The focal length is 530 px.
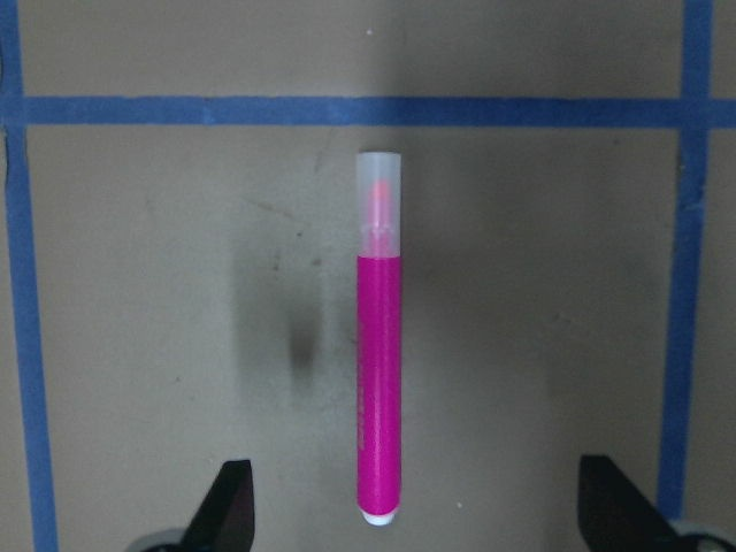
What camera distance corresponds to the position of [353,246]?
19.0cm

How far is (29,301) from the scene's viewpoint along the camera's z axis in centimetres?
19.6

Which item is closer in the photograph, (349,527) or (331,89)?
(331,89)

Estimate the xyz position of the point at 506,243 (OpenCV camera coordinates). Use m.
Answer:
(0.048, -0.012, 0.189)

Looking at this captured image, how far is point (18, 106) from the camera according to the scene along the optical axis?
18.6cm

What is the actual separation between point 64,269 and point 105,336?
28mm

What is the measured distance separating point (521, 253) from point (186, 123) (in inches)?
4.96

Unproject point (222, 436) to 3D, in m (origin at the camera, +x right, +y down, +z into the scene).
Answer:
(-0.056, 0.060, 0.202)

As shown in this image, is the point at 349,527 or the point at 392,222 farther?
the point at 349,527

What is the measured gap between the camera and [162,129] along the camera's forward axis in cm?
18.6

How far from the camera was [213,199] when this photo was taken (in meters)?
0.190

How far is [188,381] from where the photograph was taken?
0.199 metres

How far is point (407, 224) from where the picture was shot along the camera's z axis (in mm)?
189

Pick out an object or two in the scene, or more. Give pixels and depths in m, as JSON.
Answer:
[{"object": "pen", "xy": [380, 368], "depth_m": 0.179}]

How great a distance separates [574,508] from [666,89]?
154 mm

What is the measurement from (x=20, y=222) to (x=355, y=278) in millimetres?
123

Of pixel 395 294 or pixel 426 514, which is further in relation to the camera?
pixel 426 514

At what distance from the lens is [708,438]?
196 mm
